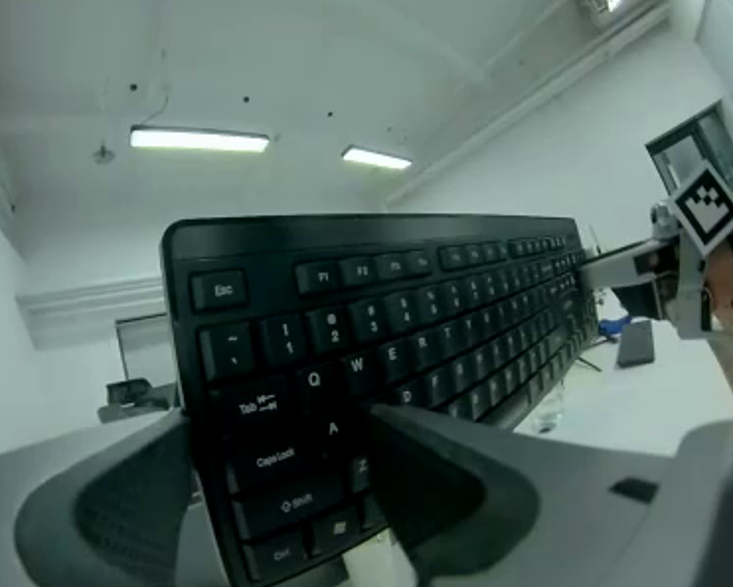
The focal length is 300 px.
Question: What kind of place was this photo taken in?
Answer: It was taken indoors, in a room with white walls and a white ceiling.

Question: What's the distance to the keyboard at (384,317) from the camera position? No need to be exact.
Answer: Its depth is about 0.1 meters.

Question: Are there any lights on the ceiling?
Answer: Yes, there are bright, long lights on the ceiling.

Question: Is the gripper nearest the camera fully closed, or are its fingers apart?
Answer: Its fingers are apart, with part of an object between them.

